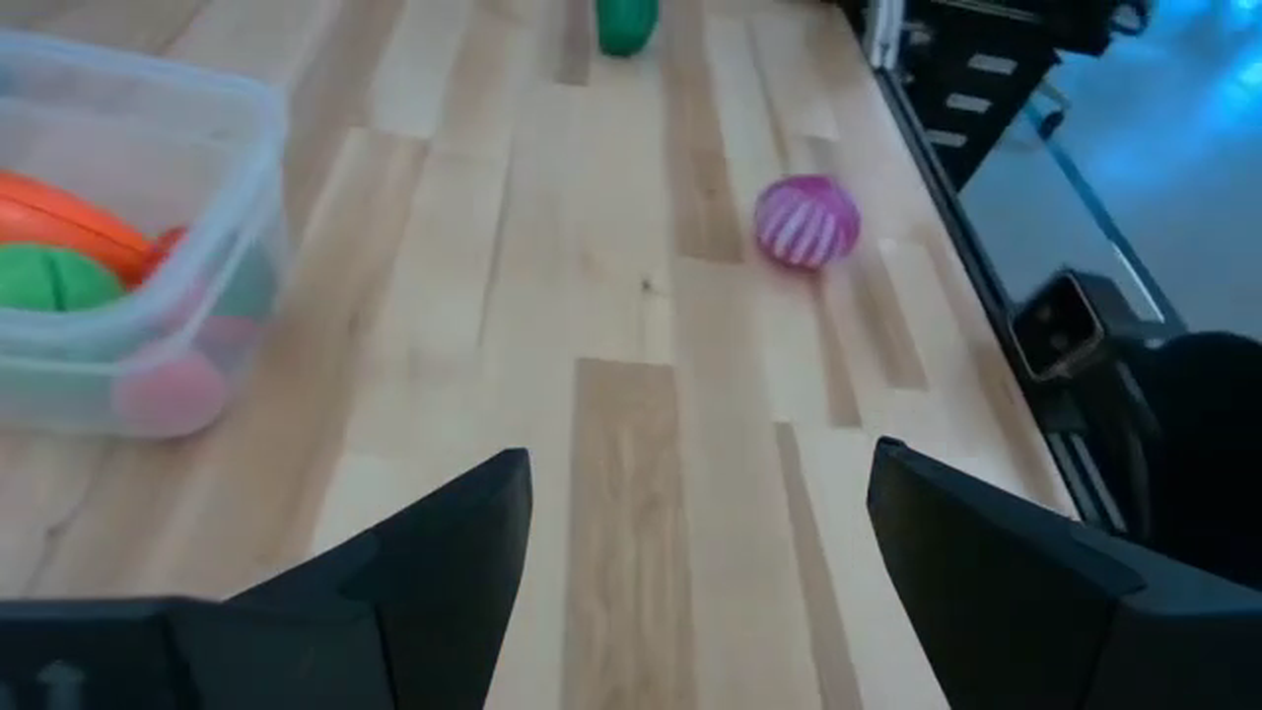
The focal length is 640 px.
(1) The ball near 807,217: how wide, in cm? Leave out the unit.
Solution: 5.6
